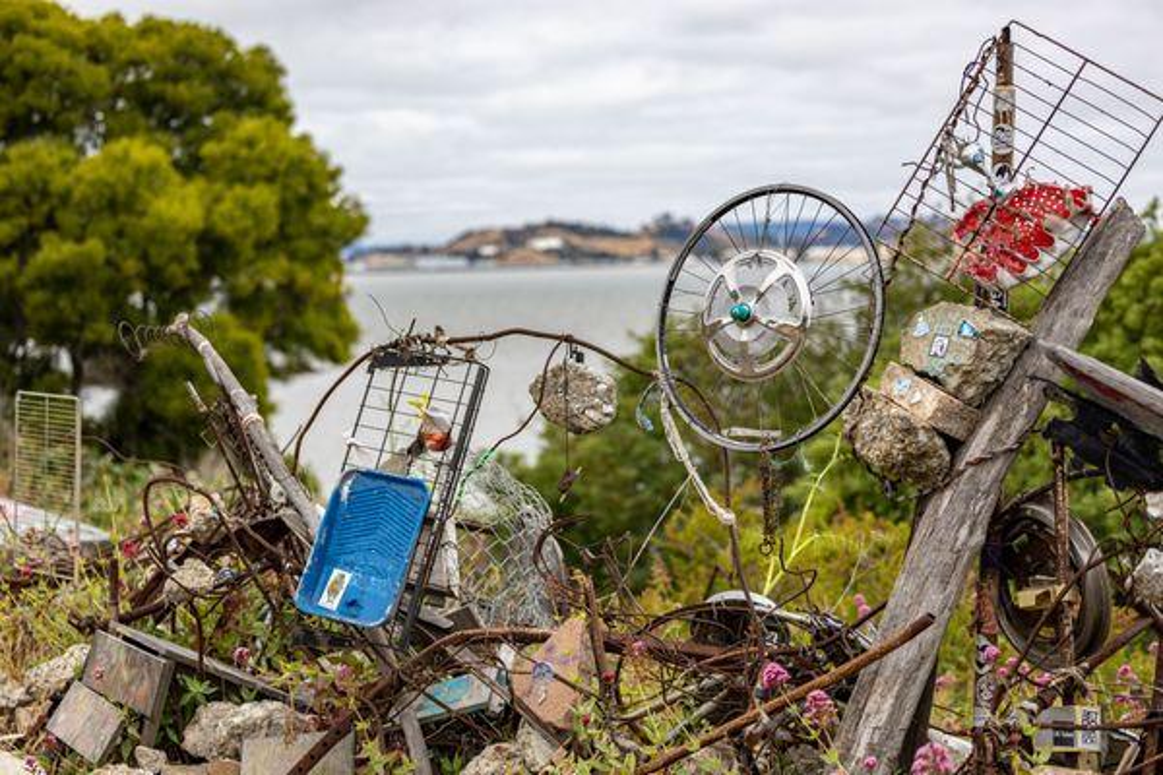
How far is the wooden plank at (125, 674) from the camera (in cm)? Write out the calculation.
Edge pixels: (87, 656), (166, 692)
Actual span ≈ 30.0 cm
Apparent span = √((166 - 87)² + (692 - 656)²) = 87 px
Focal length ≈ 1600 px
Depth = focal length × actual span / apparent span = 1600 × 30.0 / 87 = 551.7 cm
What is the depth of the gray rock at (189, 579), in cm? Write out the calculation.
Edge pixels: (165, 580), (216, 580)
Actual span ≈ 19.7 cm
Apparent span = 216 - 165 = 51 px
Depth = focal length × actual span / apparent span = 1600 × 19.7 / 51 = 618.0 cm
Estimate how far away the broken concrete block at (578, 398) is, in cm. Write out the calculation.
Edge pixels: (531, 397), (617, 397)
Actual span ≈ 29.0 cm
Apparent span = 617 - 531 = 86 px
Depth = focal length × actual span / apparent span = 1600 × 29.0 / 86 = 539.5 cm
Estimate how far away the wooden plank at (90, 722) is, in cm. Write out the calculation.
Edge pixels: (58, 703), (116, 742)
Actual span ≈ 23.8 cm
Apparent span = √((116 - 58)² + (742 - 703)²) = 70 px
Depth = focal length × actual span / apparent span = 1600 × 23.8 / 70 = 544.0 cm
